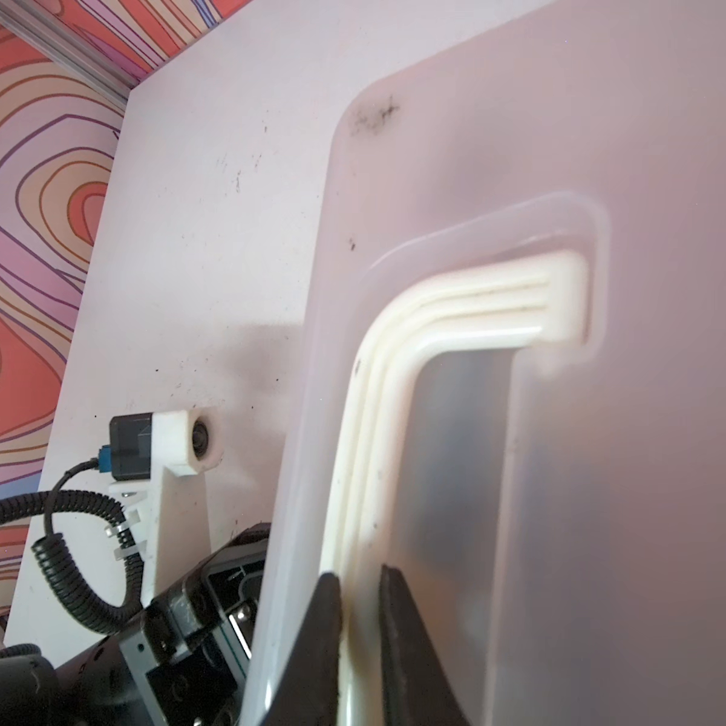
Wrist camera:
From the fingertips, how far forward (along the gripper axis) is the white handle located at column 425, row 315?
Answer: 1.1 inches from the fingertips.
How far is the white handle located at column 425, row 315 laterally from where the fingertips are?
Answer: 0.7 inches to the right to line up with the white handle located at column 425, row 315.
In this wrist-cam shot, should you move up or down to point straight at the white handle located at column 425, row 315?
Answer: Nudge it up.
